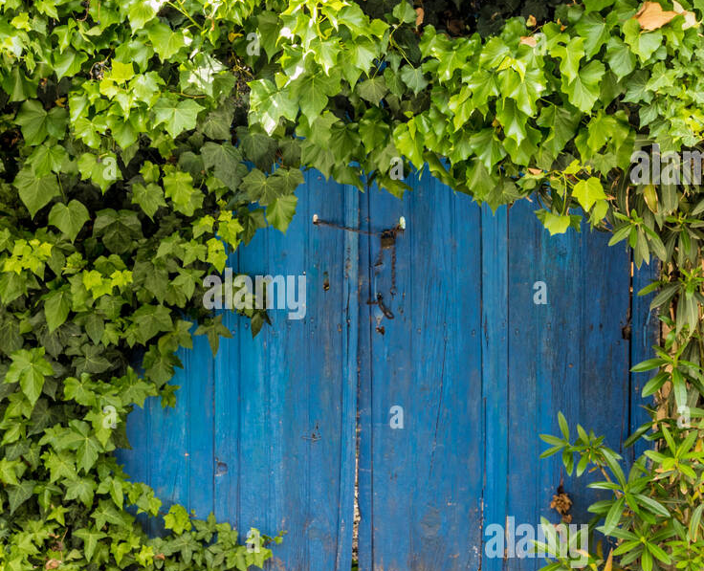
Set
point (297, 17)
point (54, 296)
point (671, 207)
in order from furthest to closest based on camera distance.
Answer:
point (54, 296)
point (671, 207)
point (297, 17)

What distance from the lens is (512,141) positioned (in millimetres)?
2366

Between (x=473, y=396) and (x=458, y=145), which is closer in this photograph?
(x=458, y=145)

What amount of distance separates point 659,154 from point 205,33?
54.4 inches

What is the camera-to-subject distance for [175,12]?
2.44 metres

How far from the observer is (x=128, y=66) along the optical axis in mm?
2339

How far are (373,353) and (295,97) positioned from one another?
148 centimetres

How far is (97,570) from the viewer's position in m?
3.07

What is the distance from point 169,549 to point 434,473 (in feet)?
3.91

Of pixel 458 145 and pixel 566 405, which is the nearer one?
pixel 458 145

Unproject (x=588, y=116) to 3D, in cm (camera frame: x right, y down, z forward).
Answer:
(67, -48, 240)

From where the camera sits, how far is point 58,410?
3.21m

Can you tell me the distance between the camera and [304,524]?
3.46m

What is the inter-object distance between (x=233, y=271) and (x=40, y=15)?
1395 mm

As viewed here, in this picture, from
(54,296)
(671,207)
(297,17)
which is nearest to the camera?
(297,17)

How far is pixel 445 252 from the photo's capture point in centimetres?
343

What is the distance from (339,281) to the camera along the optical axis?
3464mm

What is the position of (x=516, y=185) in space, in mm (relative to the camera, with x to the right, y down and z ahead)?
(506, -311, 2575)

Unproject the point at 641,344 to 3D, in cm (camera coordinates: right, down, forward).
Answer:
(116, 25, 335)

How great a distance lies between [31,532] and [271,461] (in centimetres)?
107

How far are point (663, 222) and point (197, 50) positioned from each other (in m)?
1.52

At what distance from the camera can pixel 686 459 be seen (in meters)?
2.62

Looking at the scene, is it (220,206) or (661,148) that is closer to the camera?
(661,148)
